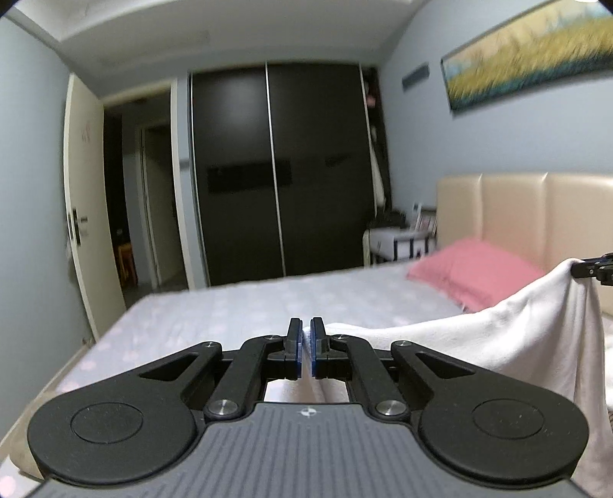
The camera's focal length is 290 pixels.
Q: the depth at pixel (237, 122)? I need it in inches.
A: 86.2
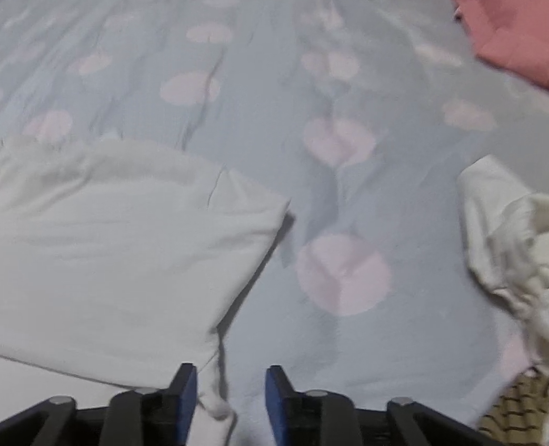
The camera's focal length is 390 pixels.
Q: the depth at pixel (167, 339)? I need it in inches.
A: 9.4
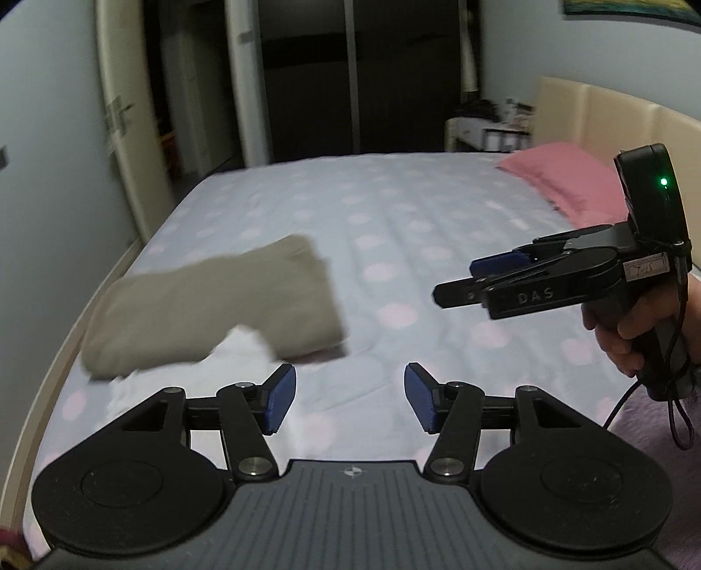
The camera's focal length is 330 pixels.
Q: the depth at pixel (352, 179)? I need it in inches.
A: 48.8
